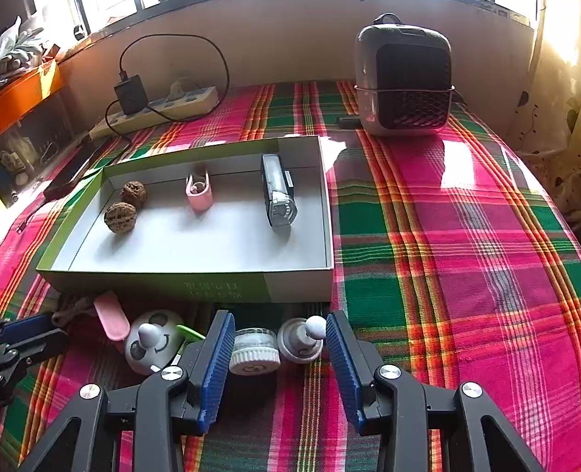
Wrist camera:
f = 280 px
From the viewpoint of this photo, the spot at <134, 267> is 20.4 centimetres away.
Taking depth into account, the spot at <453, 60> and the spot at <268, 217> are 52.2 centimetres apart.
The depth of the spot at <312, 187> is 24.7 centimetres.
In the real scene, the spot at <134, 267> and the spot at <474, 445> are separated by 23.7 centimetres, point to point.
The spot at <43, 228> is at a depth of 26.8 centimetres.
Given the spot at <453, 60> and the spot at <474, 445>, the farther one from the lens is the spot at <453, 60>.
